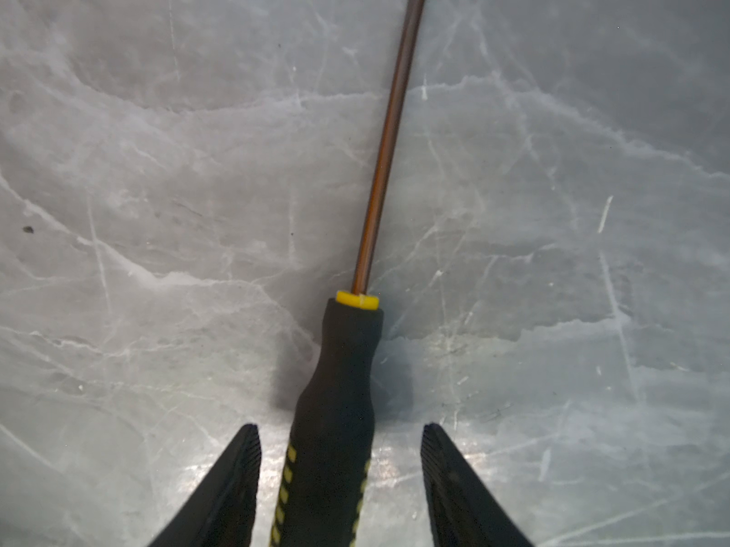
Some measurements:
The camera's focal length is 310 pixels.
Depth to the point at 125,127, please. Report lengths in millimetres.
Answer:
98 millimetres
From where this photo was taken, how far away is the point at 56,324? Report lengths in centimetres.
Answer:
10.3 centimetres
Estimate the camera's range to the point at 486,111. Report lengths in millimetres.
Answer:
102 millimetres
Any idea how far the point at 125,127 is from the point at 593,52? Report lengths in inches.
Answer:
6.1 inches
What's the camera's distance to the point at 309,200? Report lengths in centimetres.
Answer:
10.2 centimetres
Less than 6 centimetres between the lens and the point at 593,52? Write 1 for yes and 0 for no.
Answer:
0
